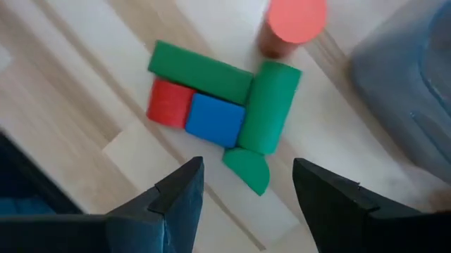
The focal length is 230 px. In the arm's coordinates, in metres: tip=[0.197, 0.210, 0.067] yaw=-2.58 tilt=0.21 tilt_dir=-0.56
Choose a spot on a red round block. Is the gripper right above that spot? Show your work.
Red round block: at (171, 95)
Spot straight below the gripper: (250, 142)
Offset right in the image ≈ -0.056 m
Offset up in the image ≈ 0.032 m
Image right, in the arm's axes = (cos(yaw), sin(yaw)) = (cos(-2.58), sin(-2.58)) = (-0.846, -0.533)
Image up, in the arm's axes = (-sin(yaw), cos(yaw)) = (0.533, -0.846)
Move = offset right × image right + offset up × image up = -0.056 × (-0.846, -0.533) + 0.032 × (0.533, -0.846) = (0.064, 0.003) m
Goal = tip + move = (0.197, 0.210) + (0.064, 0.003) = (0.261, 0.213) m
Distance to move = √(0.064² + 0.003²) = 0.064 m
Lined up (within 0.02 m)? 0.064 ≥ 0.02, so no
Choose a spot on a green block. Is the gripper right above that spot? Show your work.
Green block: at (188, 69)
Spot straight below the gripper: (250, 142)
Offset right in the image ≈ -0.045 m
Offset up in the image ≈ 0.050 m
Image right, in the arm's axes = (cos(yaw), sin(yaw)) = (cos(-2.58), sin(-2.58)) = (-0.846, -0.533)
Image up, in the arm's axes = (-sin(yaw), cos(yaw)) = (0.533, -0.846)
Move = offset right × image right + offset up × image up = -0.045 × (-0.846, -0.533) + 0.050 × (0.533, -0.846) = (0.065, -0.018) m
Goal = tip + move = (0.197, 0.210) + (0.065, -0.018) = (0.262, 0.192) m
Distance to move = √(0.065² + (-0.018)²) = 0.067 m
Lined up (within 0.02 m)? 0.067 ≥ 0.02, so no
